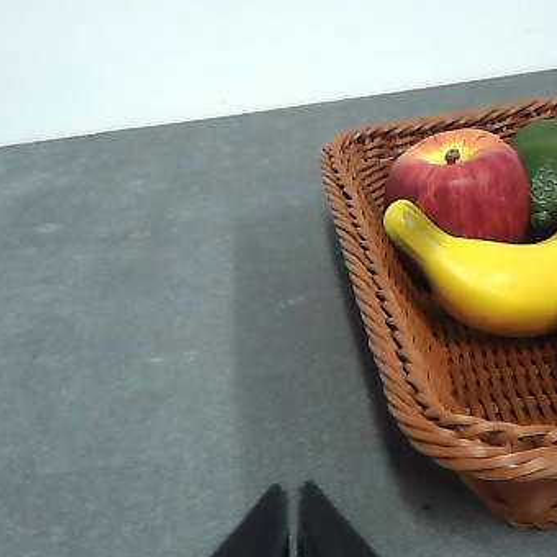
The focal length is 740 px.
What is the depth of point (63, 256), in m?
0.484
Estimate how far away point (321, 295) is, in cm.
40.6
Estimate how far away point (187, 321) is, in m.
0.399
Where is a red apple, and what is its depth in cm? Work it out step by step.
Position in the image: (466, 177)
Endpoints: (388, 174), (530, 189)
Apparent span = √((530 - 388)² + (189 - 174)²) = 143 px
Real span ≈ 6.7 cm
Distance = focal length · real span / apparent span = 740 · 6.7 / 143 = 34.7 cm
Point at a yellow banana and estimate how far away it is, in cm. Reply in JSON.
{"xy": [505, 289], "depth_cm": 30.0}
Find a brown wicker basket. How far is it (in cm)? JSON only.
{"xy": [480, 400], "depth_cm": 30.3}
